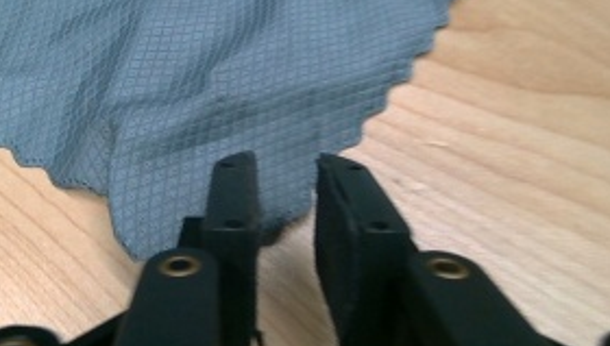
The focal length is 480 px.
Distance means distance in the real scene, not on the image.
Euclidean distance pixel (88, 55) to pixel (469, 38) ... 12.1 cm
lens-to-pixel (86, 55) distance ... 14.3 cm
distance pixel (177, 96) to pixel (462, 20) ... 9.5 cm
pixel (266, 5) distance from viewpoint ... 15.7 cm
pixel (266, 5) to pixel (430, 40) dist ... 5.4 cm
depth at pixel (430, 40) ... 15.6 cm
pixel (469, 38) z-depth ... 15.7 cm
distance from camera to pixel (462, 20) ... 16.1 cm
